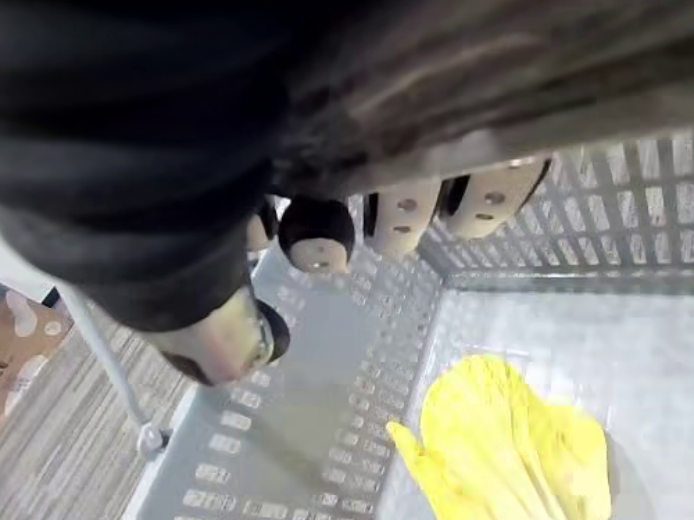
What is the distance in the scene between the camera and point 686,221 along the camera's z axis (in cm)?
23.9

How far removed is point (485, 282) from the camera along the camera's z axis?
1.132ft

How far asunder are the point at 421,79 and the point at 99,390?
4.029ft

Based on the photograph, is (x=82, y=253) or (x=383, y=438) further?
(x=383, y=438)

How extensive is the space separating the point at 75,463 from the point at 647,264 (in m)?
1.143

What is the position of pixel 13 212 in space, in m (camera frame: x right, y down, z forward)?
(-0.047, -0.007, 0.056)

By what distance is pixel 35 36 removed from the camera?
4.0cm

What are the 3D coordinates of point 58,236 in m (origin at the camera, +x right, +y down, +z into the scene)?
(-0.042, -0.003, 0.058)

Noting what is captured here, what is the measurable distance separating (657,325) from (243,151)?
30.2cm

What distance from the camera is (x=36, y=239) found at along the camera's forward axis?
0.058 m

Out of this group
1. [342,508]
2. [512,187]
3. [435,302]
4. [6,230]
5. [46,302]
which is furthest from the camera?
[46,302]

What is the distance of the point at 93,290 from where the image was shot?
0.065 m

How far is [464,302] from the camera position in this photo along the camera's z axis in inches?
13.70

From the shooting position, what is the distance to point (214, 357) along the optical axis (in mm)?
91

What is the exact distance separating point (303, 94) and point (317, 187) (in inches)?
0.89

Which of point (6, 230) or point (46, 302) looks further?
point (46, 302)

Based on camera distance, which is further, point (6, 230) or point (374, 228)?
point (374, 228)

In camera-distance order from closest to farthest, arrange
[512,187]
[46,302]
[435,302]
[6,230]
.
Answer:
[6,230] < [512,187] < [435,302] < [46,302]

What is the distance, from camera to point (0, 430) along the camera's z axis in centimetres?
113.7

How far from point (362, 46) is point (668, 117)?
0.039 m

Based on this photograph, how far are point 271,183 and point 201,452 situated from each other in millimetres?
146

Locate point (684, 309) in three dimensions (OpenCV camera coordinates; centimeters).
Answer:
(20.4, 3.1, 26.8)

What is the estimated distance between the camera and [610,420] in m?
0.258
